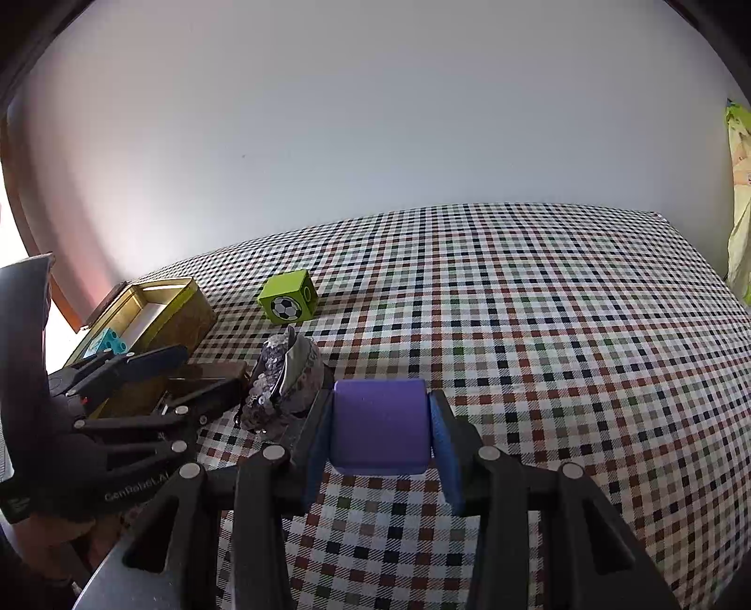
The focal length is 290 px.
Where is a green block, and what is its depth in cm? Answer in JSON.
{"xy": [287, 297], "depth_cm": 23.3}
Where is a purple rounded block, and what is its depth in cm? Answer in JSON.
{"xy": [381, 418], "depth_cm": 10.5}
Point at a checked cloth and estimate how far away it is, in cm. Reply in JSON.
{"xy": [582, 335], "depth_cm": 17.7}
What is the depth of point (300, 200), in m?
0.377
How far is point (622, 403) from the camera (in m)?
0.130
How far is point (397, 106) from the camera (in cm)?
28.1
